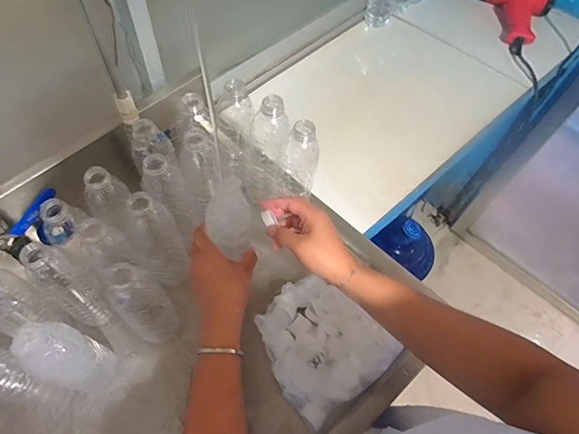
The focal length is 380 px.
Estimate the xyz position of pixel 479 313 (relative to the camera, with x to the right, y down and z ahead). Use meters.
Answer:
(0.760, 0.401, 1.625)

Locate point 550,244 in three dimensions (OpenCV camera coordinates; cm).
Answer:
(109.0, 12.9, 176.4)

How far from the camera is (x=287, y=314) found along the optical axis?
555mm

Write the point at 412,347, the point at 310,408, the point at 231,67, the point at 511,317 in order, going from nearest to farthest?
the point at 412,347, the point at 310,408, the point at 231,67, the point at 511,317

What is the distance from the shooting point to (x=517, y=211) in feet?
5.818

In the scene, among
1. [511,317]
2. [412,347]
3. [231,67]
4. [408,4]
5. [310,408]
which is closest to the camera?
[412,347]

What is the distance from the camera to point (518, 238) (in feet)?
5.751

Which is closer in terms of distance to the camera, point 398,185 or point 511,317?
point 398,185

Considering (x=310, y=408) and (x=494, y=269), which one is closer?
(x=310, y=408)

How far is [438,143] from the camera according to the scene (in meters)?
1.156

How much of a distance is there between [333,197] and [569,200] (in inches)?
44.77

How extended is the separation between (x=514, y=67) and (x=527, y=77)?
0.042 m

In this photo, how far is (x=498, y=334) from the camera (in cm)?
41.8

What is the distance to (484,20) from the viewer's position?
1.085 m

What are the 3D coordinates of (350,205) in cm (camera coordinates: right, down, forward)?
(19.7, -3.1, 133.2)

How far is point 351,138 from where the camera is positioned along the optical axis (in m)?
1.265

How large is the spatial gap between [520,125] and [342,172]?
0.606 m

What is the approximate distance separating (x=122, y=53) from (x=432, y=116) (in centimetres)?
82.9

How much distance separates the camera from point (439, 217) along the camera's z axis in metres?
1.792

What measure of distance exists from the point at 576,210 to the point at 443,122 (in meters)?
1.068

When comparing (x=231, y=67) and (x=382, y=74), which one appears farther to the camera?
(x=382, y=74)

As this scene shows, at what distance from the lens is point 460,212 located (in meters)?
1.708

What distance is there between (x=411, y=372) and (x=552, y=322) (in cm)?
136.6
